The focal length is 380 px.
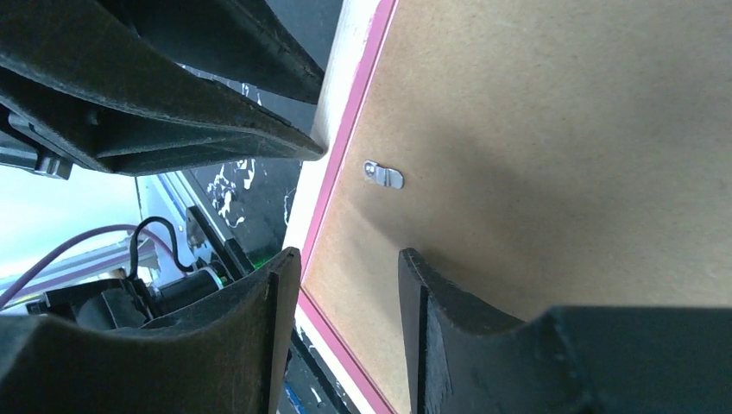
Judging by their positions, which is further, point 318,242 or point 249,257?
point 249,257

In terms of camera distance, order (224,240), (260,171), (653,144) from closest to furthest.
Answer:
(653,144)
(260,171)
(224,240)

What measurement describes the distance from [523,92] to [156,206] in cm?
53.8

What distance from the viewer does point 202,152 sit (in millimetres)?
148

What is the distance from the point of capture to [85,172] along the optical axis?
0.537m

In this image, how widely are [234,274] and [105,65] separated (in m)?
0.302

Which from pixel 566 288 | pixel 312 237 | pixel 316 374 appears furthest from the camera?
pixel 316 374

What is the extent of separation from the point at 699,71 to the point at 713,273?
1.79 inches

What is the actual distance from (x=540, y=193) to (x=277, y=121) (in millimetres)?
90

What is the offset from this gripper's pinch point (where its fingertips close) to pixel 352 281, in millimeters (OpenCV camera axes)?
(1, 19, 43)

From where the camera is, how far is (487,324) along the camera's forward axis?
0.071 metres

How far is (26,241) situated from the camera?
1.788ft

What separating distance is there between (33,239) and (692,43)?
737 millimetres

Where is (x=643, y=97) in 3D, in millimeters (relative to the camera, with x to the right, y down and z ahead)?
(63, -26, 85)

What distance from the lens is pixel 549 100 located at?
9.9cm

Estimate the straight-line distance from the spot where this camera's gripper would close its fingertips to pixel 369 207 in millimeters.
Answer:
26

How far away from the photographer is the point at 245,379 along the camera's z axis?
7.8cm

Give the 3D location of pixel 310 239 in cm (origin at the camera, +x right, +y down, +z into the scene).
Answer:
(-3.1, 1.5, 20.4)

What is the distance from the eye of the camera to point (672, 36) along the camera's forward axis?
0.078 m

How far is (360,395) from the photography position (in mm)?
206

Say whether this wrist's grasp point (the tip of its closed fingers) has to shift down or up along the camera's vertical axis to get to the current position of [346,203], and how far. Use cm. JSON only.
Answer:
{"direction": "up", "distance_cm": 2.1}

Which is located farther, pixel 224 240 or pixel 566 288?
pixel 224 240

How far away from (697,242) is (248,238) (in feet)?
0.929

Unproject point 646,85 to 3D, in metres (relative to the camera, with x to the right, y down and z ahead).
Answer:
(0.063, -0.028, 0.084)

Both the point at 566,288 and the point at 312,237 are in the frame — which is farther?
the point at 312,237

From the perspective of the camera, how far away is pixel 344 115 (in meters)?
0.146

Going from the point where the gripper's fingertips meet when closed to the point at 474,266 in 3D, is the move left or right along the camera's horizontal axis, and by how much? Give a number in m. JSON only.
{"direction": "right", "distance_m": 0.046}
